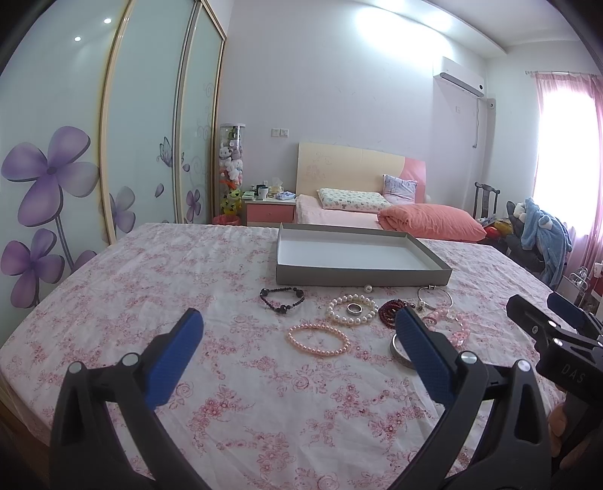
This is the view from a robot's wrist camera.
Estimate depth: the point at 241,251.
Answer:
about 45.3 cm
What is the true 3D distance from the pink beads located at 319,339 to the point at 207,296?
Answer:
about 16.7 cm
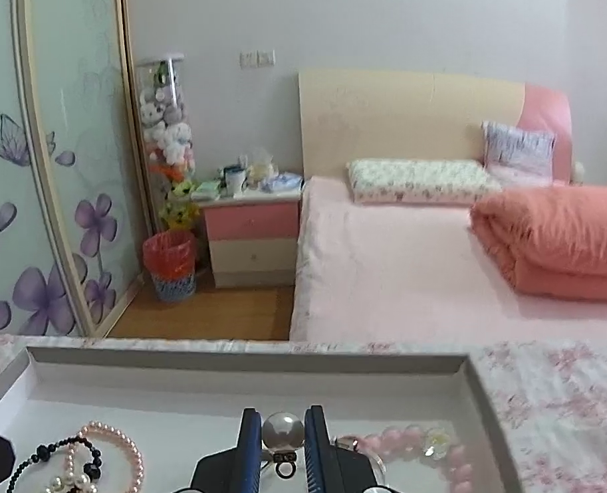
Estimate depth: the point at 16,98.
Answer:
about 111.5 cm
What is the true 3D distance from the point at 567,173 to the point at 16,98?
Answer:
about 252.9 cm
